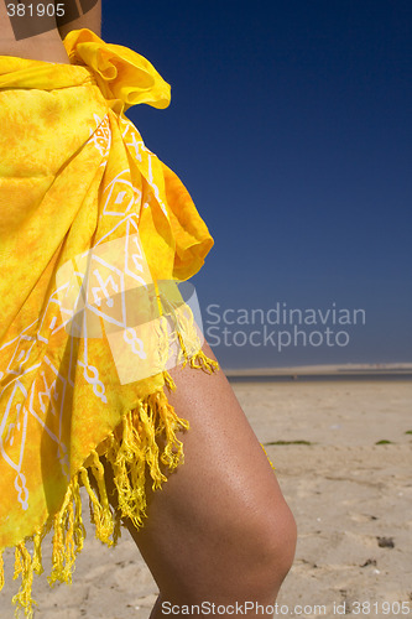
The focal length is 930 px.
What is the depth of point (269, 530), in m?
1.038
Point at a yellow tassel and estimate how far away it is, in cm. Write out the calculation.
Location: (67, 535)
Endpoints: (61, 581), (76, 476)
Span in the image = √((76 - 61)² + (581 - 476)²) = 106 px
True span ≈ 12.5 cm
Distance from the camera = focal length × true span / span in the image = 930 × 12.5 / 106 = 109.7 cm
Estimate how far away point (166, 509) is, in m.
1.045
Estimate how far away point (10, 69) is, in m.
1.143
